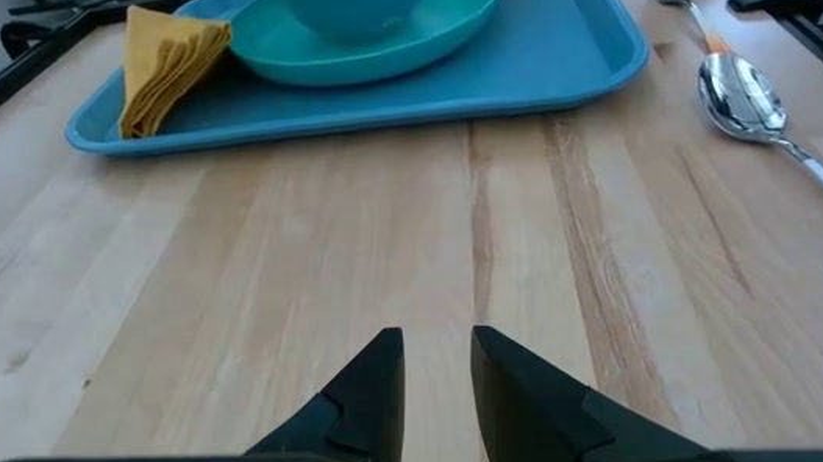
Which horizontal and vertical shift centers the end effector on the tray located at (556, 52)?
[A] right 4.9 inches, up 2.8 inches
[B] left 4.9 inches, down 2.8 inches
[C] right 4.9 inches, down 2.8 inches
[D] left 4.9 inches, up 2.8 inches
A

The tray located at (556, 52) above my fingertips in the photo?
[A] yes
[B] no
A

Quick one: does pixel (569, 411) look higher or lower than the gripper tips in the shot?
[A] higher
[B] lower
B

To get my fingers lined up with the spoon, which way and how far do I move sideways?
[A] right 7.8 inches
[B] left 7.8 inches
A

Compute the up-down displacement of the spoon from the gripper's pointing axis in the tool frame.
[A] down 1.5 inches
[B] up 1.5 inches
B

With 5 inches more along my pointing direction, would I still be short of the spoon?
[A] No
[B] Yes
B

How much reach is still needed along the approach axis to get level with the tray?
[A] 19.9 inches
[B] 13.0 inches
B

